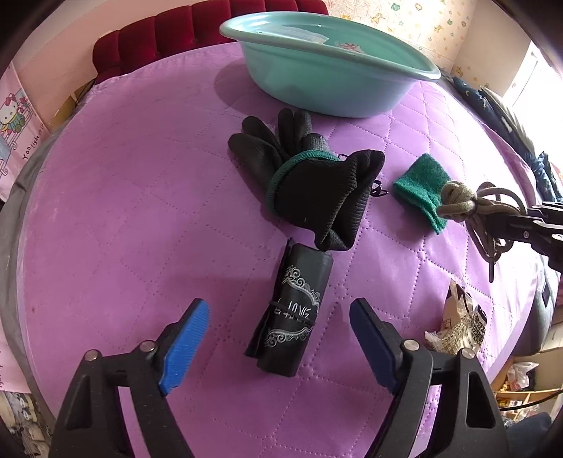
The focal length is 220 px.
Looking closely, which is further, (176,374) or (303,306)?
(303,306)

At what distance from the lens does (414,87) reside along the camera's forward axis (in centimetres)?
26.6

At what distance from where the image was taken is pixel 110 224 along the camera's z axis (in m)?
0.145

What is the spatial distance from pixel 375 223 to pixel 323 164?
7.7 cm

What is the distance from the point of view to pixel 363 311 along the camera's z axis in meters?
0.094

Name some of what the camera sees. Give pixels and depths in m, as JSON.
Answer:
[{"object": "black printed roll", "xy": [296, 314], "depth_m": 0.110}, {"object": "black gloves", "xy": [310, 179], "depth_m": 0.116}]

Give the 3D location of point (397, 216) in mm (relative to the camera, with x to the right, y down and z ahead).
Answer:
(103, -24, 165)

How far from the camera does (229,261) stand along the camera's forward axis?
14.3 centimetres

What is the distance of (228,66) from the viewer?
10.03 inches

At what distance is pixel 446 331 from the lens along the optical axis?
0.110 meters

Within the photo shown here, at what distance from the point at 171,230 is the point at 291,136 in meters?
0.118

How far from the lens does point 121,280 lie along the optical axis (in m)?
0.131

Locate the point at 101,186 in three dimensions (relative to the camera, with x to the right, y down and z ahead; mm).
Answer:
(-176, -58, 158)

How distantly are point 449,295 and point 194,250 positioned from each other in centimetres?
20.1

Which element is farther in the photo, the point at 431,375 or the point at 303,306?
the point at 303,306

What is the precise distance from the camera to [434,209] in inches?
6.01

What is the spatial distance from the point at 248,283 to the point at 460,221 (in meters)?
0.154

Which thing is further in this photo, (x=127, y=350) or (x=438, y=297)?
(x=438, y=297)
